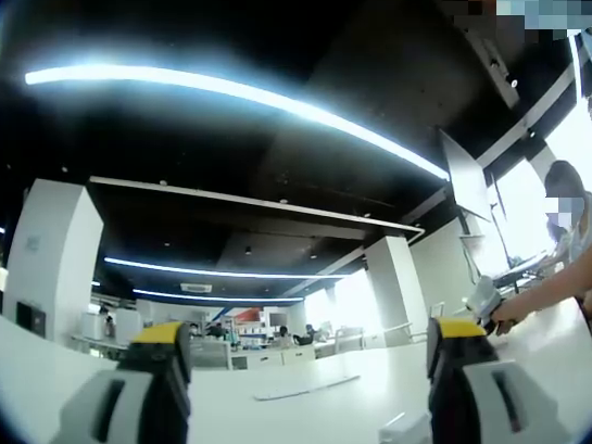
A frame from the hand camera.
Input: is the camera less than 1.7 m away from the spot at pixel <232, 232>
Output: No.
Input: Estimate depth: the spot at pixel <378, 292>.
Output: 4.40 m.
Input: Please determine how far apart the spot at pixel <341, 135> and the spot at pixel <232, 232> are.
Output: 2.59 m.
Input: Is it the case that the spot at pixel <169, 127> lies farther from the camera than the spot at pixel <304, 343>?
Output: No.
